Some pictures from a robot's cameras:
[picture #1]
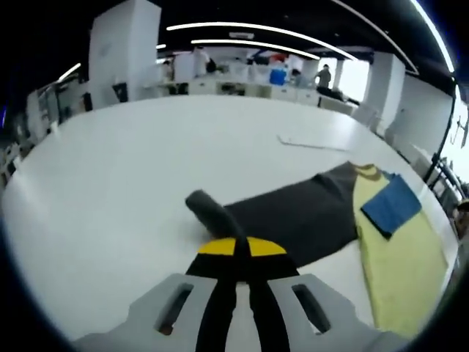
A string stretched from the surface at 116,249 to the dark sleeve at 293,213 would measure 0.24 meters.
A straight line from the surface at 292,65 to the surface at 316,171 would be 6.52 meters long.
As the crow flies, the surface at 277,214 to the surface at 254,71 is 2.31 meters.
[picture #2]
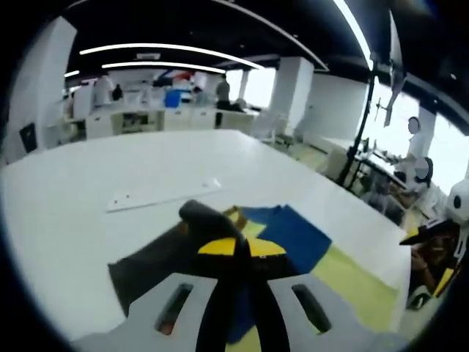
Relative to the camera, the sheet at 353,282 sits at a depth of 0.18 meters.
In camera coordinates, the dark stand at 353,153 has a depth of 0.65 meters.
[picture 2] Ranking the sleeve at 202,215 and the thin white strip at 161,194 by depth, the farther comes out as the thin white strip.
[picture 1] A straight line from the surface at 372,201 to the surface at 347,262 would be 0.16 meters long.
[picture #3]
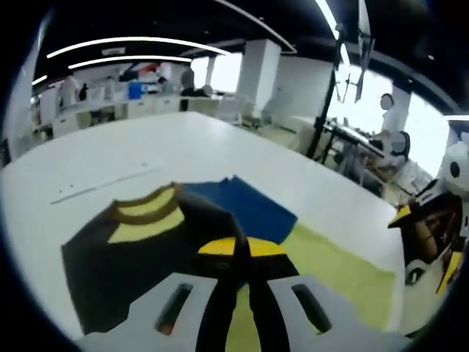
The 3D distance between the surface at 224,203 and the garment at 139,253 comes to 0.15 meters.
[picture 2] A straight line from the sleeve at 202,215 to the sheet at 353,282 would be 0.30 meters long.
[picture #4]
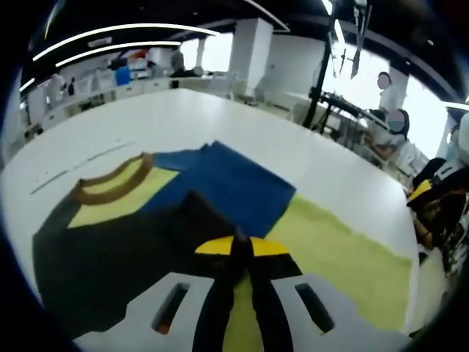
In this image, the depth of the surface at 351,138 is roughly 1.31 meters.
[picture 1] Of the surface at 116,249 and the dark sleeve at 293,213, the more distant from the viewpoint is the dark sleeve at 293,213.
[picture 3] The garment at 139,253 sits 0.14 meters from the camera.
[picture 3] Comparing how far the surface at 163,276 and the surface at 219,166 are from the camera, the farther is the surface at 219,166.
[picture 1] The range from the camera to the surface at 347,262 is 0.14 meters.
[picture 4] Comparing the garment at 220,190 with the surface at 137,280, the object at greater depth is the garment at 220,190.
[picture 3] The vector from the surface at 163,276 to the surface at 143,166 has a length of 0.26 meters.
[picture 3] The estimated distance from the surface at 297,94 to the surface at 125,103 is 4.32 meters.
